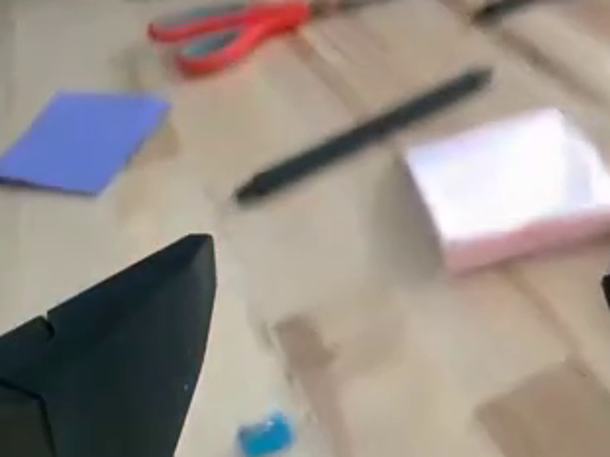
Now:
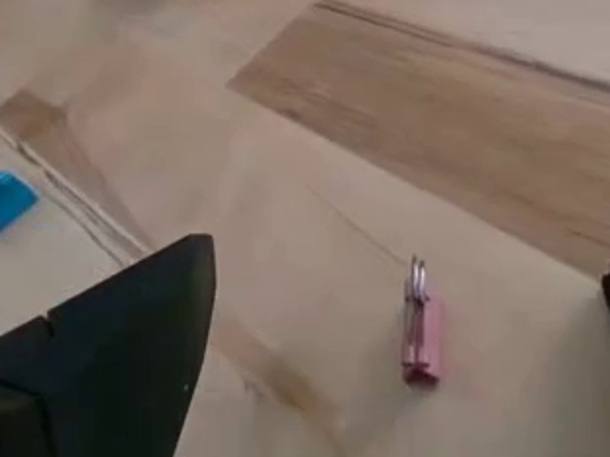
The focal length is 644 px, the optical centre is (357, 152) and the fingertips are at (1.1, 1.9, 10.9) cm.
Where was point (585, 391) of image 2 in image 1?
out of view
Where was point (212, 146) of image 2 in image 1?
out of view
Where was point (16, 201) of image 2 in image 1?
[278, 440]
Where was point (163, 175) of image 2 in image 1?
out of view
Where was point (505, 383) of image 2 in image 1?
out of view
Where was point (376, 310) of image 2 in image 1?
out of view
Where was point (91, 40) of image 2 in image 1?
[367, 290]
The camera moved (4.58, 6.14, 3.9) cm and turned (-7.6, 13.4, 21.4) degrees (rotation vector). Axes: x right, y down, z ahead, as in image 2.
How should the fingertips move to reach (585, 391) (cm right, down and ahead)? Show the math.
Match in image 1: out of view, so can't triangulate
Estimated depth ≈ 10.6 cm
Right of the camera = (x − centre x) × depth ÷ focal length = (585 − 357) × 10.6 ÷ 644 = 3.8 cm
Down from the camera = (y − centre y) × depth ÷ focal length = (391 − 152) × 10.6 ÷ 644 = 3.9 cm
From the fingertips = (right, down, depth) − fingertips = (3.8, 3.9, 10.6) − (1.1, 1.9, 10.9) = (2.7, 2.0, -0.3) cm
Between the fingers? no
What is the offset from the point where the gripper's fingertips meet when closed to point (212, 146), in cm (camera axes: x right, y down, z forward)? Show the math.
Match in image 1: out of view, so can't triangulate
Estimated depth ≈ 16.1 cm
Right of the camera = (x − centre x) × depth ÷ focal length = (212 − 357) × 16.1 ÷ 644 = -3.6 cm
Down from the camera = (y − centre y) × depth ÷ focal length = (146 − 152) × 16.1 ÷ 644 = -0.2 cm
From the fingertips = (right, down, depth) − fingertips = (-3.6, -0.2, 16.1) − (1.1, 1.9, 10.9) = (-4.7, -2.1, 5.2) cm
Between the fingers? no
